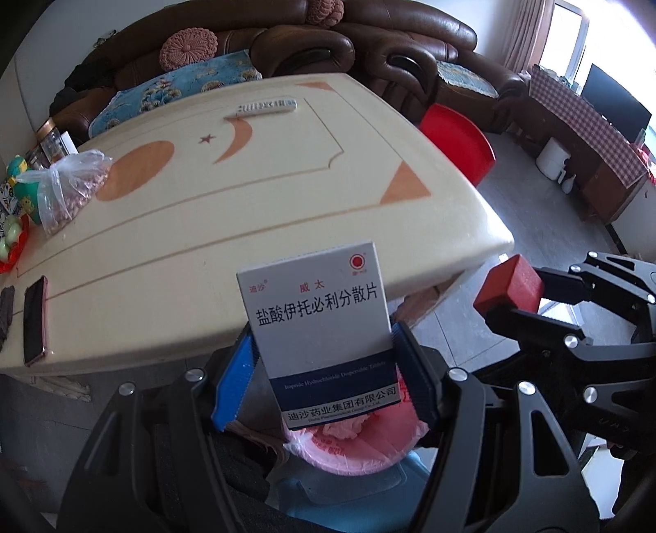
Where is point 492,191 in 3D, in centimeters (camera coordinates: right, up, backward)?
(91.5, 40.4, -115.1)

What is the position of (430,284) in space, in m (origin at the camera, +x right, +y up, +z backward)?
(0.137, -0.027, -0.319)

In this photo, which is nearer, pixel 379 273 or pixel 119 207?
pixel 379 273

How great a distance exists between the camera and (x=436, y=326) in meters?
0.742

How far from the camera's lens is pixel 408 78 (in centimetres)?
110.3

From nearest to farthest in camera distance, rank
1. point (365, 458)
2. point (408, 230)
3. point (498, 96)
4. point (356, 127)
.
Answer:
point (408, 230)
point (365, 458)
point (356, 127)
point (498, 96)

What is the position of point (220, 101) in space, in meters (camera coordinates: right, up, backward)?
(-0.299, 0.453, -0.550)

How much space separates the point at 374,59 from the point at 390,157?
1040 mm

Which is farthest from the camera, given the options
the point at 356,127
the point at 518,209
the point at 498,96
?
the point at 498,96

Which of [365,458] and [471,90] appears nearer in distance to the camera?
[365,458]

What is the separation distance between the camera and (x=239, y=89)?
597mm

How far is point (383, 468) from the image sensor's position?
31.4 centimetres

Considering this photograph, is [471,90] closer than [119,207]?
No

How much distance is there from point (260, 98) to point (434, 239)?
57.1 cm

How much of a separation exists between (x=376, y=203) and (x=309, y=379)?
295 millimetres

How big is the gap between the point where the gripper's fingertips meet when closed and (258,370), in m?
0.614

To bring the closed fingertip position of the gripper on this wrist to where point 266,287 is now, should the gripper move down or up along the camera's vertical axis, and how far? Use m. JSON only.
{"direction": "up", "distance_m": 0.025}

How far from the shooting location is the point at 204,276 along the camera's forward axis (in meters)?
0.275

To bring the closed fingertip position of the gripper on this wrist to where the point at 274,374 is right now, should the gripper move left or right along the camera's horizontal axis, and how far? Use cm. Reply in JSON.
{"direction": "left", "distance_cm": 2.4}

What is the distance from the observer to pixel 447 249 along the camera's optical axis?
1.050 ft

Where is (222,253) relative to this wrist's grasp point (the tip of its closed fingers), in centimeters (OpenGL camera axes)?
(-13.1, 4.8, -16.3)

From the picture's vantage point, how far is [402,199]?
363 mm

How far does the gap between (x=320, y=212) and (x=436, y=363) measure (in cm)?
28.3

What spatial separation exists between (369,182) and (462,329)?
632mm

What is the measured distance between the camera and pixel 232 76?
86.1cm

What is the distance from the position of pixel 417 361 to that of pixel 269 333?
60 millimetres

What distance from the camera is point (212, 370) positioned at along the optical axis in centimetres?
7.6
